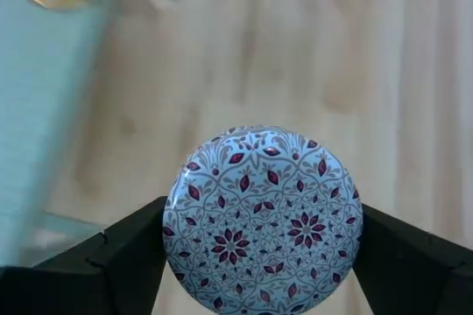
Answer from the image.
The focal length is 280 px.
(1) How far away is the patterned cup at pixel (x=264, y=217) from the hand's fingertips?
Solution: 28 millimeters
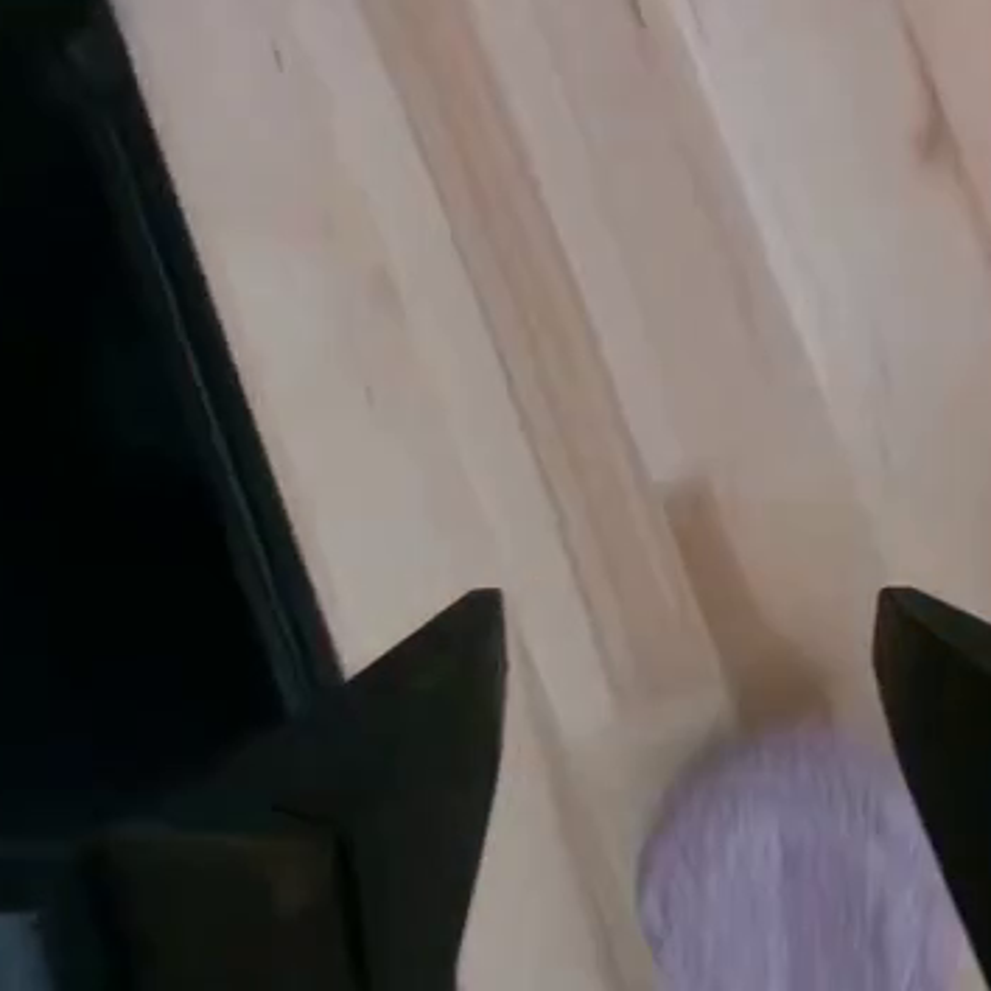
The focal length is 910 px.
(2) How far away is the small lilac cup at pixel (x=785, y=866) from the hand's fingertips?
Solution: 85 millimeters
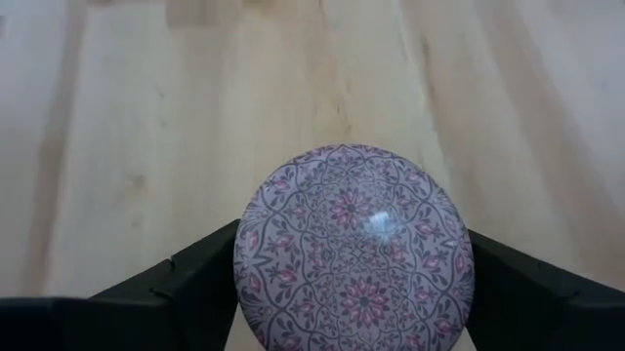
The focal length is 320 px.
(3) How far away is the small pink patterned cup at pixel (x=354, y=248) from the hand's fingertips?
Solution: 33 millimeters
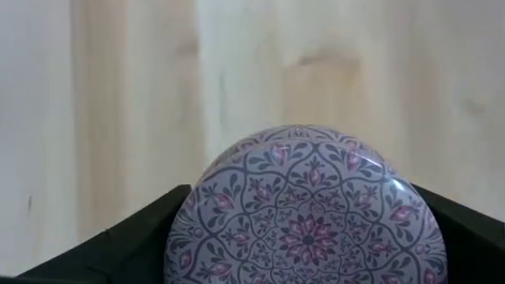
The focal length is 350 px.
(4) How far away is the small squat lilac round cup from the hand's fingertips?
Solution: 34 millimeters
